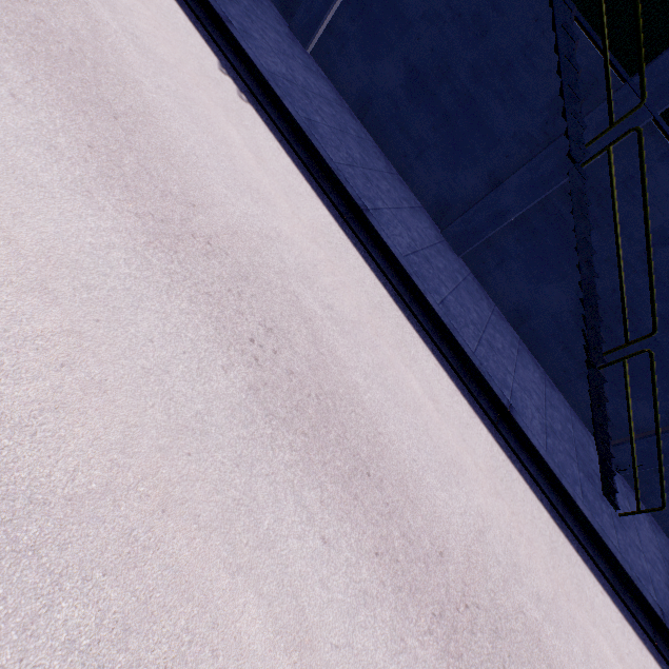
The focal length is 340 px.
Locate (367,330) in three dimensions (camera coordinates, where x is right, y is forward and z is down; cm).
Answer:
(50, 523, -6)

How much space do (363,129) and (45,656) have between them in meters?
12.1

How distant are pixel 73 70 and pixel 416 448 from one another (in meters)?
6.17

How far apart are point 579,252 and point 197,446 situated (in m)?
7.71

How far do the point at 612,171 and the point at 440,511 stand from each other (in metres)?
6.71

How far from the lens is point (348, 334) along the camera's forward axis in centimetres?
483

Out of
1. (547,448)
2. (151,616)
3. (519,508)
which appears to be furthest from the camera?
(547,448)

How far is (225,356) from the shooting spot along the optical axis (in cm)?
328

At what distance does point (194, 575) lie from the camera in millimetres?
2250

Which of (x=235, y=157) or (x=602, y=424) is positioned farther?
(x=602, y=424)

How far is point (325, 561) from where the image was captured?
9.53 feet

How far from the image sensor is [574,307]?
9349 millimetres

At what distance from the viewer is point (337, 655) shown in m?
2.59

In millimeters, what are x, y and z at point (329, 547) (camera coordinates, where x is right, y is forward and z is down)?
(-48, 2995, 1893)

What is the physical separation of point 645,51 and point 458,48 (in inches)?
157

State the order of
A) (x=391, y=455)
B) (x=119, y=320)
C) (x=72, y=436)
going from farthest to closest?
(x=391, y=455) > (x=119, y=320) > (x=72, y=436)

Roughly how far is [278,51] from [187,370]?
941 cm

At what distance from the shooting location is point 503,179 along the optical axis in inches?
363

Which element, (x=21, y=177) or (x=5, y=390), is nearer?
(x=5, y=390)

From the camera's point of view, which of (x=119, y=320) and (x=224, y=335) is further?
(x=224, y=335)

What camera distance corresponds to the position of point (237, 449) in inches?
114

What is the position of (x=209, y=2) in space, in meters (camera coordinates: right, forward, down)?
(-2.62, 7.05, -6.93)

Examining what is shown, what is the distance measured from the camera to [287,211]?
5.42 metres
